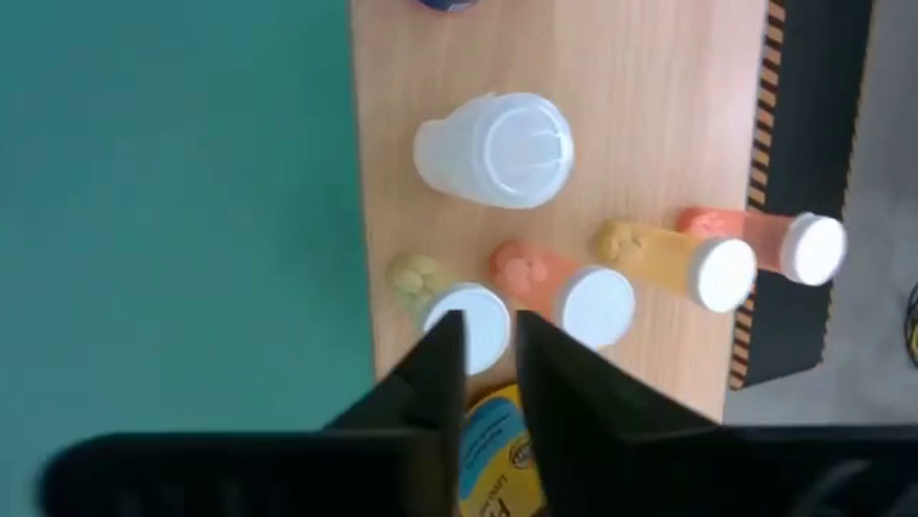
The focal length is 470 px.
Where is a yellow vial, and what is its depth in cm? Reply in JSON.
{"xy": [679, 259], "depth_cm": 16.6}
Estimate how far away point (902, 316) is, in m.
1.988
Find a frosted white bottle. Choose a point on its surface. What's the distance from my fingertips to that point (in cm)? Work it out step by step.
Where the fingertips would meet: pixel (502, 336), depth: about 10.9 cm
Frosted white bottle: pixel (494, 148), depth: about 12.4 cm
Forward = object depth - fingertip depth = 12.4 - 10.9 = 1.5 cm
Right of the fingertips: about -0.1 cm
Down from the fingertips: about -4.7 cm
Straight-line distance = sqrt(forward^2 + right^2 + down^2) = sqrt(1.5^2 + (-0.1)^2 + (-4.7)^2) = 4.9 cm
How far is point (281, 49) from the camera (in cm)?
16.1
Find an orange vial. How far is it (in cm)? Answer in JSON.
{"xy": [570, 293], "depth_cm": 13.9}
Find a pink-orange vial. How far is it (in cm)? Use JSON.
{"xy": [765, 239], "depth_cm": 18.2}
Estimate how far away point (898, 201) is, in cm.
181.6
